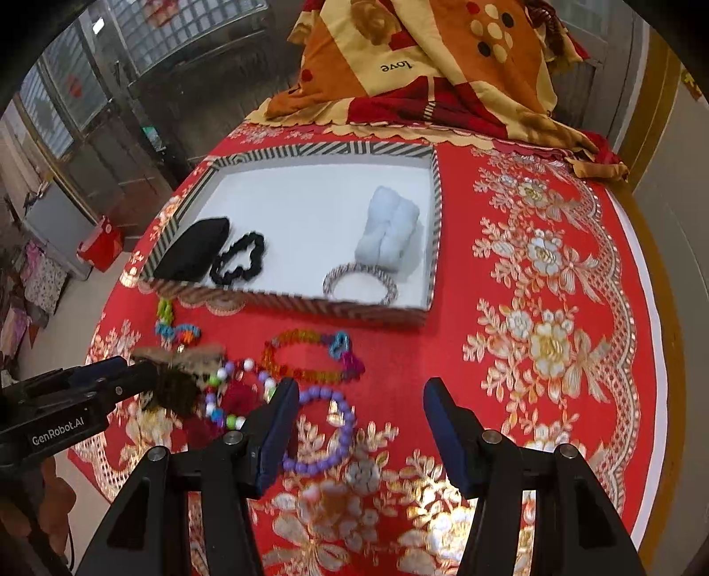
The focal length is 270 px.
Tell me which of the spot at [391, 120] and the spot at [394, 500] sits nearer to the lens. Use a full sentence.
In this photo, of the spot at [391, 120] and the spot at [394, 500], the one closer to the camera is the spot at [394, 500].
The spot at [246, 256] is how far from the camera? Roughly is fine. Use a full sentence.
The range from the camera to the spot at [246, 256] is 28 cm.
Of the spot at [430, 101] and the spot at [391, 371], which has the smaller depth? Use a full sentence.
Between the spot at [430, 101] and the spot at [391, 371], the one closer to the camera is the spot at [391, 371].
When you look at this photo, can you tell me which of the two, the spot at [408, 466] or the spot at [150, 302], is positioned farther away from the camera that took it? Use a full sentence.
Of the spot at [408, 466] and the spot at [150, 302], the camera is farther from the spot at [150, 302].
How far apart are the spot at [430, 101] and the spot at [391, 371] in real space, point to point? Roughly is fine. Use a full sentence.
The distance of the spot at [430, 101] from the spot at [391, 371] is about 47 cm.
